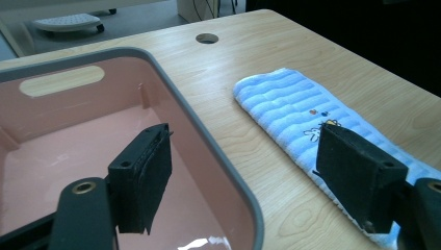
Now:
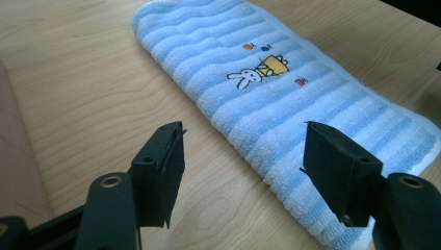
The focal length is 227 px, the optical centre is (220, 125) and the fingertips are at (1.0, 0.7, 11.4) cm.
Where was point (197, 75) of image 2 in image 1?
[285, 131]
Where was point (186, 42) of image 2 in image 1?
[273, 107]
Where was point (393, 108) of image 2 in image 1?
[416, 163]
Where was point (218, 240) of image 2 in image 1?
[308, 234]
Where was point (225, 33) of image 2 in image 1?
[296, 101]
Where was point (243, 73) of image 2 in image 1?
[313, 131]
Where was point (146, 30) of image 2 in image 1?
[245, 96]
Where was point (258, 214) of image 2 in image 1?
[330, 221]
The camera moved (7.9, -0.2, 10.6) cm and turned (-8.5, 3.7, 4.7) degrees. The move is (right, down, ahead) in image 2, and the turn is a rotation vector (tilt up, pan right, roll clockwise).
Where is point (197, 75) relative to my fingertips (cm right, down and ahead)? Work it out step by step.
Same point in image 1: (285, 131)
Lens distortion: small
Without the rotation = (285, 131) rotated by (8.5, -3.7, -4.7) degrees = (269, 93)
Shift in x = 269 - 197 = 72 px
Pixels from centre = 269 - 220 = 49 px
Depth = (focal length · move right - pixels from centre · move ahead) / shift = (227 · 7.9 - 49 · 10.6) / 72 = (1793.3 - 519.4) / 72 = 1273.9 / 72 = 17.7 cm
Right of the camera = (x - centre x) · depth / focal length = (197 - 220) · 17.7 / 227 = -1.8 cm
Down from the camera = (y - centre y) · depth / focal length = (75 - 125) · 17.7 / 227 = -3.9 cm
From the fingertips = (right, down, depth) - fingertips = (-1.8, -3.9, 17.7) - (1.0, 0.7, 11.4) = (-2.8, -4.6, 6.3) cm
Between the fingers? no
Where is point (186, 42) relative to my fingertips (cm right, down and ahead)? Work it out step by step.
Same point in image 1: (273, 107)
Lens distortion: small
Without the rotation = (273, 107) rotated by (8.5, -3.7, -4.7) degrees = (256, 69)
Shift in x = 256 - 186 = 70 px
Pixels from centre = 256 - 220 = 36 px
Depth = (focal length · move right - pixels from centre · move ahead) / shift = (227 · 7.9 - 36 · 10.6) / 70 = (1793.3 - 381.6) / 70 = 1411.7 / 70 = 20.2 cm
Right of the camera = (x - centre x) · depth / focal length = (186 - 220) · 20.2 / 227 = -3.0 cm
Down from the camera = (y - centre y) · depth / focal length = (42 - 125) · 20.2 / 227 = -7.4 cm
From the fingertips = (right, down, depth) - fingertips = (-3.0, -7.4, 20.2) - (1.0, 0.7, 11.4) = (-4.0, -8.1, 8.8) cm
Between the fingers? no
